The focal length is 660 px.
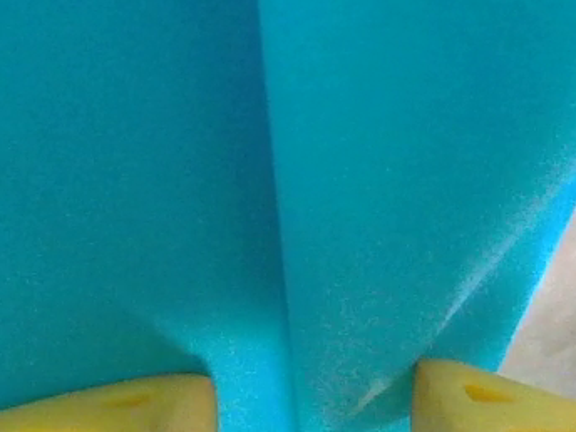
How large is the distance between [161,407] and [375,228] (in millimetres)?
34

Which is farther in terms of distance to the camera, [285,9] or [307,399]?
[307,399]

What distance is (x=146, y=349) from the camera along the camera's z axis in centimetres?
8.3

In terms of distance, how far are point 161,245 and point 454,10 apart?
0.144 ft

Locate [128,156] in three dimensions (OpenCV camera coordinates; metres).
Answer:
(-0.017, -0.006, 0.071)

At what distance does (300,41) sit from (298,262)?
29 mm

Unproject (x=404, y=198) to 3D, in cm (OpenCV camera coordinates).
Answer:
(1.5, -0.2, 8.6)

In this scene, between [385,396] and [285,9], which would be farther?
[385,396]

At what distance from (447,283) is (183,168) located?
45 millimetres

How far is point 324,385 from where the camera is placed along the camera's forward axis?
96 mm

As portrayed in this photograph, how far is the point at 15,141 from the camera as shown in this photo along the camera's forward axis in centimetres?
6.6

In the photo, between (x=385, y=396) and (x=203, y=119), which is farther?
(x=385, y=396)

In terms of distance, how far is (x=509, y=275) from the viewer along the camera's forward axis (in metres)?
0.104

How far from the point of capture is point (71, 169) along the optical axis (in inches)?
2.72

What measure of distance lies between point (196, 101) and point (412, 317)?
0.047 m

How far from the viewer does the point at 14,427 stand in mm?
73

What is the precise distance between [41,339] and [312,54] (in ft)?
0.147

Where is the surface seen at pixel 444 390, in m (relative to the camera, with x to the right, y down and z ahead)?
(0.019, 0.021, 0.082)

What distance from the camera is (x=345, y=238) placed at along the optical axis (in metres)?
0.086

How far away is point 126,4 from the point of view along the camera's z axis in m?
0.063

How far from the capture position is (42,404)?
7.8cm
